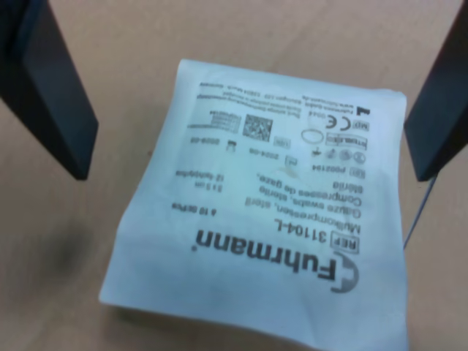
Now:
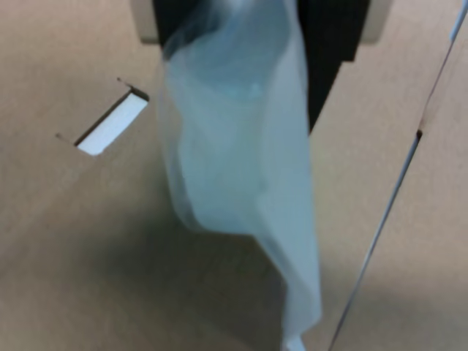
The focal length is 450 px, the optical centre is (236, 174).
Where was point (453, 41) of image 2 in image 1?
out of view
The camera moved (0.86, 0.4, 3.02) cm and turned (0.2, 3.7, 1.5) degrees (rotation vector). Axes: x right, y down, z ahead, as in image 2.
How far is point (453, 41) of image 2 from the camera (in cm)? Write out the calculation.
Same point in image 1: out of view, so can't triangulate
Depth by eye ≈ 17.5 cm
